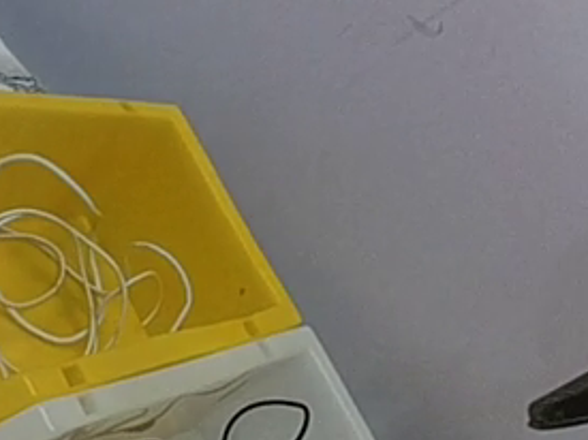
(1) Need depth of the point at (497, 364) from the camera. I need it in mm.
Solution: Roughly 436 mm.
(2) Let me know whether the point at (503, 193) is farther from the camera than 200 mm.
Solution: Yes.
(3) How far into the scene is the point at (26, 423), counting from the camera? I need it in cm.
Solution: Roughly 18.4 cm.
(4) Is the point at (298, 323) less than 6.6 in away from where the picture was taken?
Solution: No.
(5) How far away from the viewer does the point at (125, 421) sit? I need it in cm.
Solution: About 22.1 cm.
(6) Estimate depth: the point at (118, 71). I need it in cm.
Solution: Around 44.9 cm.
